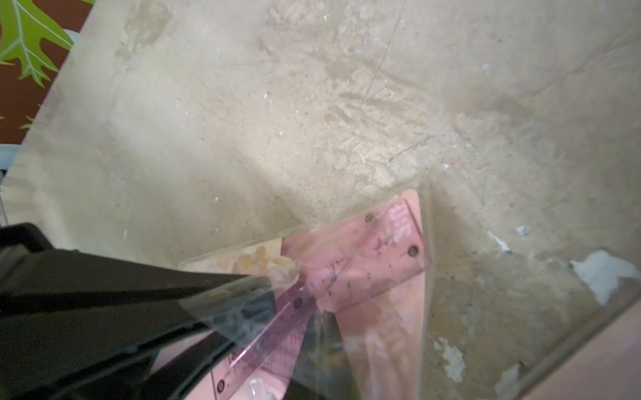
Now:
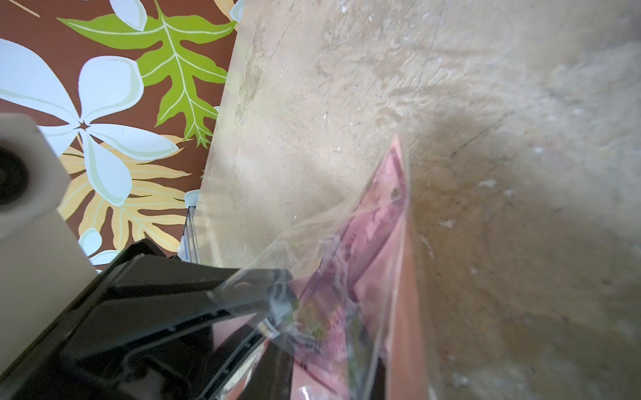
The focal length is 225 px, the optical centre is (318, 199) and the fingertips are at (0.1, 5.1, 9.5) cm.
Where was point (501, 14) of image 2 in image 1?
[430, 64]
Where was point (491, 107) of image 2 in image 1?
[420, 129]
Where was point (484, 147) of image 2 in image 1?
[413, 157]
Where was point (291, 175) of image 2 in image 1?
[213, 150]
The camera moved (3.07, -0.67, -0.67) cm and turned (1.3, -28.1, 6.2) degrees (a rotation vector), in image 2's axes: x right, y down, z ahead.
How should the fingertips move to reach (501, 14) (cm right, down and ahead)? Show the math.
In image 1: (430, 64)
Lens distortion: small
With the camera's turn undone = (430, 64) rotated by (-1.3, 28.1, -6.2) degrees = (600, -19)
Disparity in x = 600 − 501 = 99 px
Pixels from centre = 600 − 318 = 282 px
Depth = (focal length × move right − pixels from centre × move ahead) / disparity = (225 × 3.07 − 282 × (-0.67)) / 99 = (690.75 − (-188.94)) / 99 = 879.69 / 99 = 8.9 cm
Right of the camera ≈ 7.2 cm
Down from the camera ≈ -6.8 cm
Offset = (right, down, depth) − fingertips = (7.2, -6.8, 8.9) − (0.1, 5.1, 9.5) = (7.1, -11.9, -0.6) cm
Would closing now pinch that exact spot? no
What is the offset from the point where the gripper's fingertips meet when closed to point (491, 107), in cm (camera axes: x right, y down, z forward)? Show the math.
In image 1: (420, 129)
Lens distortion: small
With the camera's turn undone = (420, 129) rotated by (-1.3, 28.1, -6.2) degrees = (594, 80)
Disparity in x = 594 − 491 = 103 px
Pixels from centre = 594 − 318 = 276 px
Depth = (focal length × move right − pixels from centre × move ahead) / disparity = (225 × 3.07 − 276 × (-0.67)) / 103 = (690.75 − (-184.92)) / 103 = 875.67 / 103 = 8.5 cm
Right of the camera ≈ 6.6 cm
Down from the camera ≈ -3.2 cm
Offset = (right, down, depth) − fingertips = (6.6, -3.2, 8.5) − (0.1, 5.1, 9.5) = (6.5, -8.3, -1.0) cm
Would closing now pinch that exact spot? no
